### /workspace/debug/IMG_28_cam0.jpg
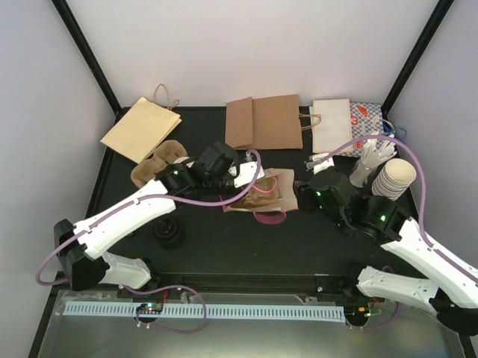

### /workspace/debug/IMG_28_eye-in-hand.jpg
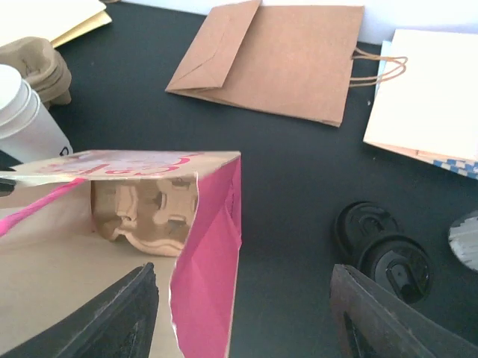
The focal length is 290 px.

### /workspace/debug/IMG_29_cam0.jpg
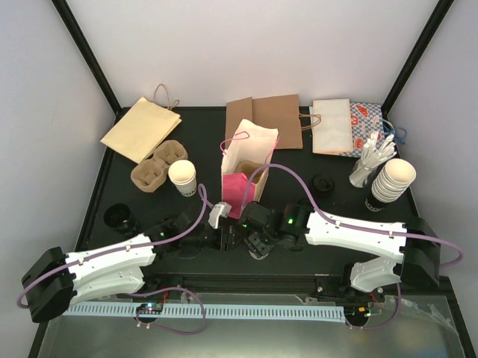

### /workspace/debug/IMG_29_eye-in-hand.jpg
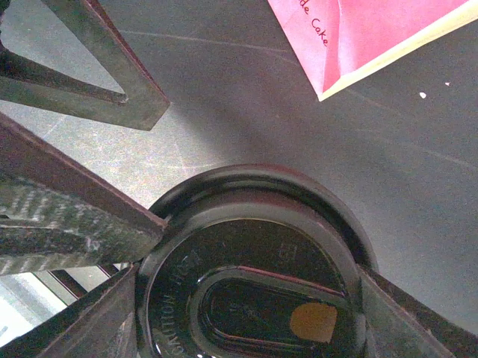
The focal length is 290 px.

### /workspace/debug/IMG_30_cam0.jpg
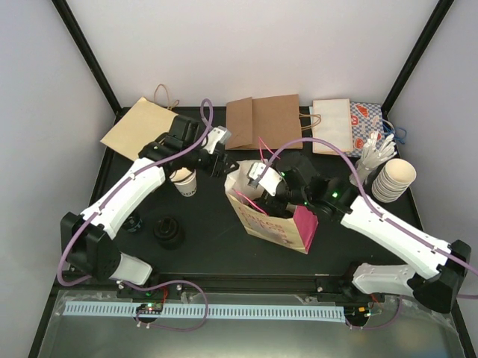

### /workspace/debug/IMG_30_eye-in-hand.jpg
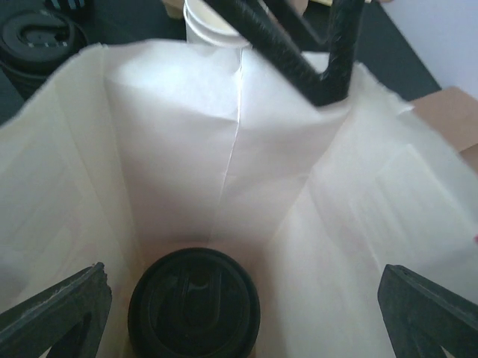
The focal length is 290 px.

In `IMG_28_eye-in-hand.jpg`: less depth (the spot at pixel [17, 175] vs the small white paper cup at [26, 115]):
spot at pixel [17, 175]
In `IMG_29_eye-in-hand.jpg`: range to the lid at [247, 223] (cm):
8.2
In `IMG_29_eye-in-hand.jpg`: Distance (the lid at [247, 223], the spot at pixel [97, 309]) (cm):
4.2
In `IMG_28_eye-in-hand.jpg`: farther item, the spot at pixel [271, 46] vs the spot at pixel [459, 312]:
spot at pixel [271, 46]
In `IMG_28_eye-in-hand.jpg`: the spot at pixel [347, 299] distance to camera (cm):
8.9
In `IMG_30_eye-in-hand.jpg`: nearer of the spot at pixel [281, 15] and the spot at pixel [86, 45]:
spot at pixel [281, 15]
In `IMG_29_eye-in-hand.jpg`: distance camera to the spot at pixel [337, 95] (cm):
19.4
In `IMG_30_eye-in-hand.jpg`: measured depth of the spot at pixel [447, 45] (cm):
51.8
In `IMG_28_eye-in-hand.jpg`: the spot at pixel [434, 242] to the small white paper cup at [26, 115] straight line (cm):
53.8
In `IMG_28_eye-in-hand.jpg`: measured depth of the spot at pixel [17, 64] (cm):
46.8
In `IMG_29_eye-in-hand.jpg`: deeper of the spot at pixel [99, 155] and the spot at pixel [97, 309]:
spot at pixel [99, 155]
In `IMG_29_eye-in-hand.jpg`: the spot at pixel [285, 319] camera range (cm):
8.9
